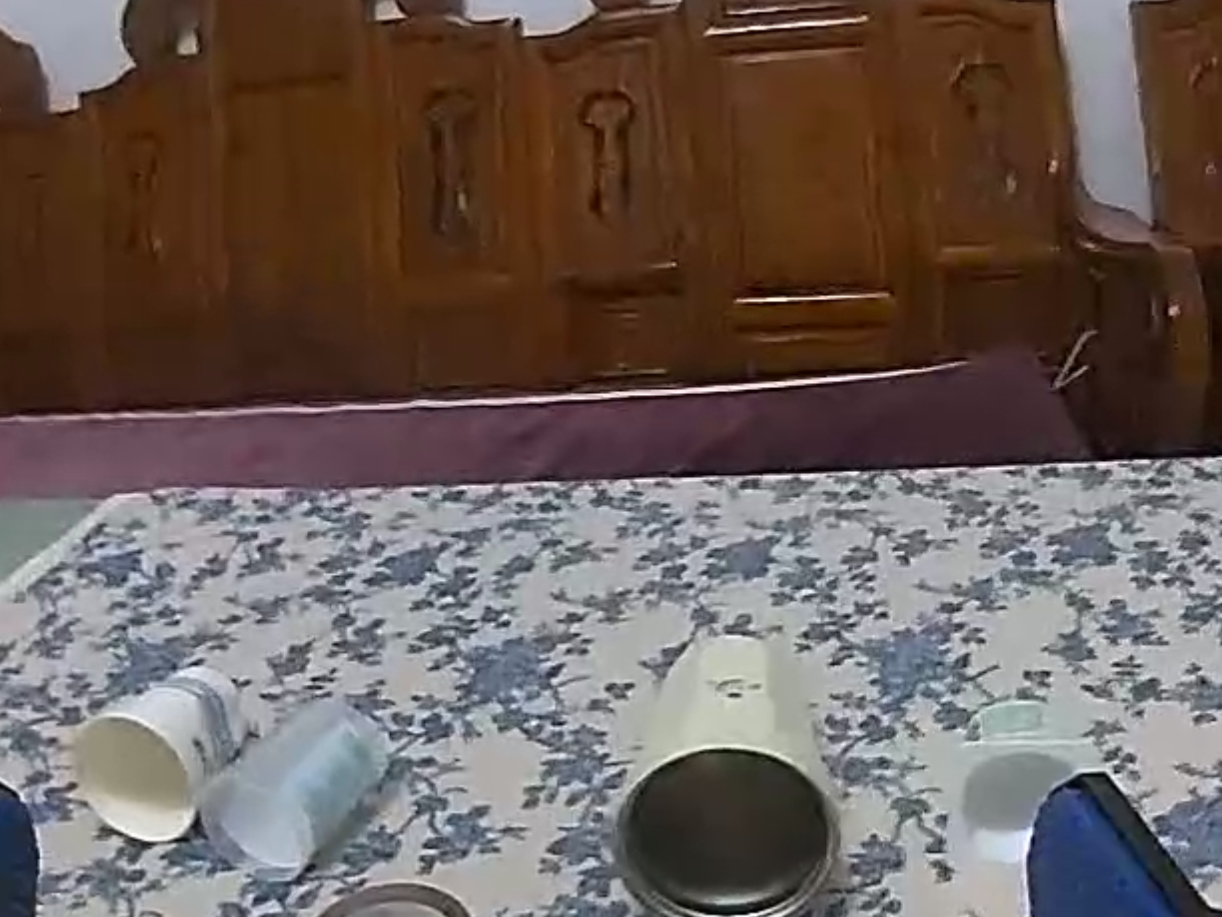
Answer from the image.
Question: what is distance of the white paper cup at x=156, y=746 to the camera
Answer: ~565 millimetres.

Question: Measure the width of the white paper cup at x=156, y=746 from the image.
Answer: ~62 millimetres.

